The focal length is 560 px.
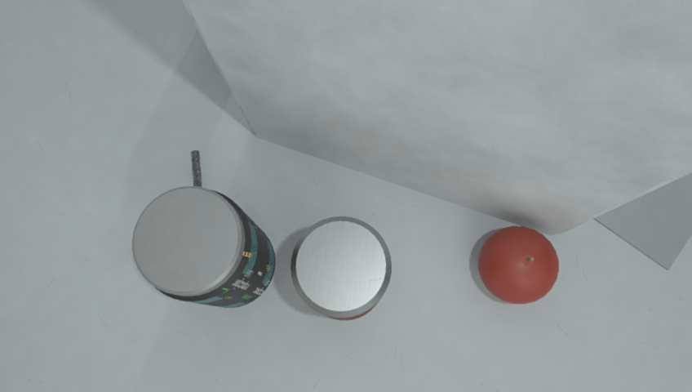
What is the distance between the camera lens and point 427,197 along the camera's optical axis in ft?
1.620

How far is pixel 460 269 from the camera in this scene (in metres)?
0.478

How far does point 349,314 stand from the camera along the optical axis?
35.4 cm

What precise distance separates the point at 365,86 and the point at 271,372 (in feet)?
0.859

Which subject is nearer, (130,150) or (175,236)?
(175,236)

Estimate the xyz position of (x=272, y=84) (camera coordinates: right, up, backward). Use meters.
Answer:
(-0.049, 0.074, -0.370)

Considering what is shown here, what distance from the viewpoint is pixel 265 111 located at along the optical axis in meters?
0.429

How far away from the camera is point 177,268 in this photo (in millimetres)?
346

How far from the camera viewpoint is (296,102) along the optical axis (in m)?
0.387

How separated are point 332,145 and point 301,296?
0.143m

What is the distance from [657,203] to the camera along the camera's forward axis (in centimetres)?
48.5

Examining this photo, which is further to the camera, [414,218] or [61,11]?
[61,11]

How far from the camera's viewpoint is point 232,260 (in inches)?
13.66

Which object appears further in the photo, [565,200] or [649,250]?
[649,250]

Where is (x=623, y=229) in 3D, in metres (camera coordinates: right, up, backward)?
(0.239, -0.029, -0.480)

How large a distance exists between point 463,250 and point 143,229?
265 mm

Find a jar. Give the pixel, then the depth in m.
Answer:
(202,248), 0.349 m

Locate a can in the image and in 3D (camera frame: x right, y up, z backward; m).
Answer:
(341, 268), at (-0.003, -0.046, -0.359)

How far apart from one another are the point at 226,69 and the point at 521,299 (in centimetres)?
27.7
